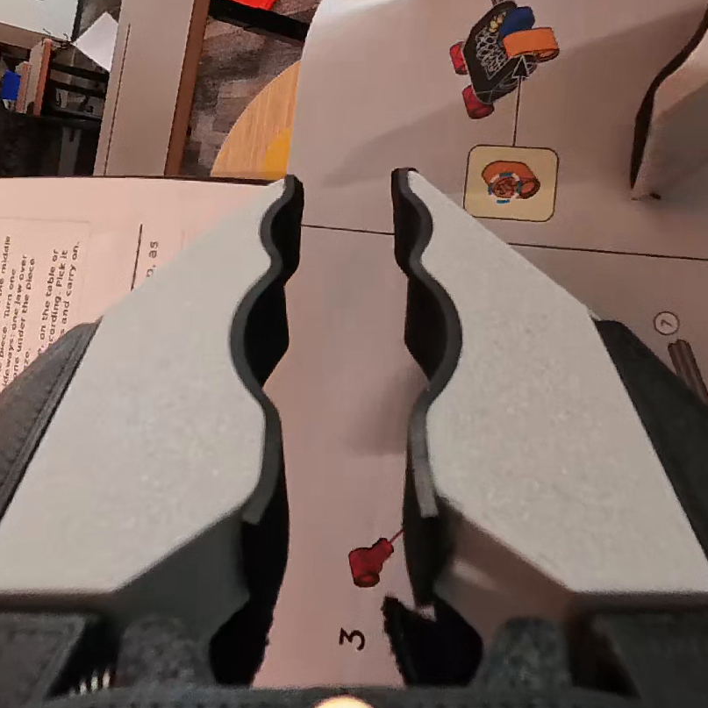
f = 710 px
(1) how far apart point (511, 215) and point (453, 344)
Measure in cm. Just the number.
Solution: 6.1
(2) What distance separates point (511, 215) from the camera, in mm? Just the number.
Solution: 142
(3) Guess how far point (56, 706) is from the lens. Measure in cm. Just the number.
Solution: 5.6
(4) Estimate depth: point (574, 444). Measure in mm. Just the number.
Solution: 79
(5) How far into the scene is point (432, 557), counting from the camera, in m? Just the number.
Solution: 0.076
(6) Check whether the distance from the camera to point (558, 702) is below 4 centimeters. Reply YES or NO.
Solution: NO.
